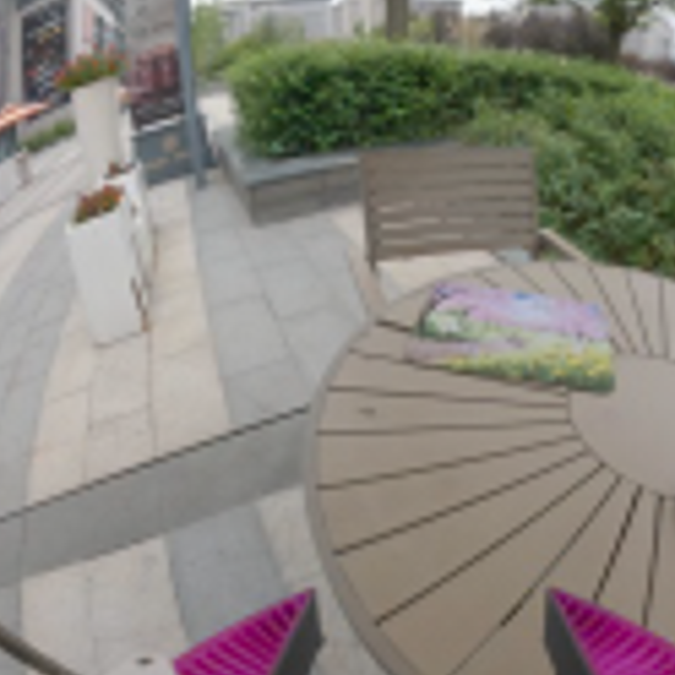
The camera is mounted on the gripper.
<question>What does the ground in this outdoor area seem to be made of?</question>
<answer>It seems to be made of stone or concrete paving slabs.</answer>
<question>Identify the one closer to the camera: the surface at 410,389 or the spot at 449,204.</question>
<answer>The surface at 410,389.</answer>
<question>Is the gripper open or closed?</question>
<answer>The gripper is open, with a wide gap between its two fingers.</answer>
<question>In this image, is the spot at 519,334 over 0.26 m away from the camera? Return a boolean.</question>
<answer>True</answer>
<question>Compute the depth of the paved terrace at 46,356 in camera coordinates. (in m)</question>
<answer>2.31 m.</answer>
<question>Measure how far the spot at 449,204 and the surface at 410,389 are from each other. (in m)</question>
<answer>0.83 m.</answer>
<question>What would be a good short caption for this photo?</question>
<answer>Outdoor patio table with a colourful floral item</answer>
